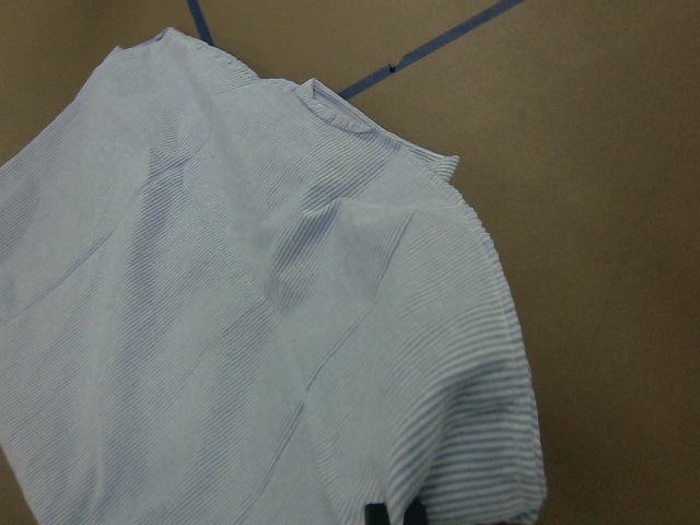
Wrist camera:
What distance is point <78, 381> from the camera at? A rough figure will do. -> 36 cm
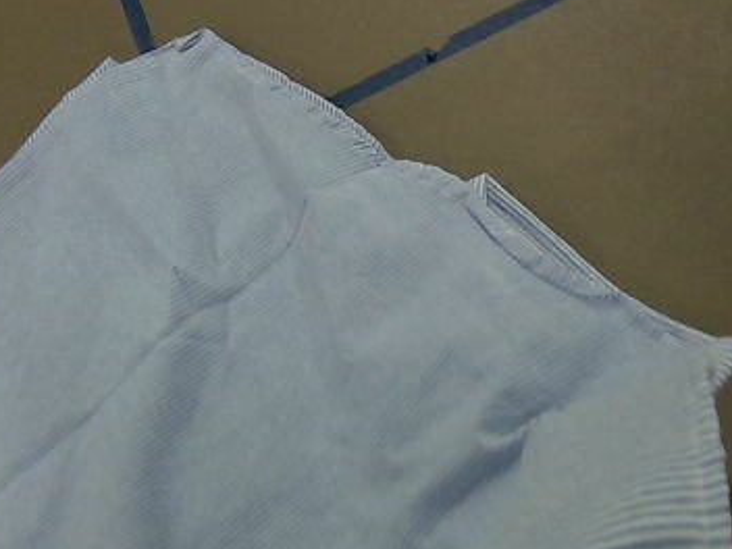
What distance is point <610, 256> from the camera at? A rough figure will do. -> 39 cm
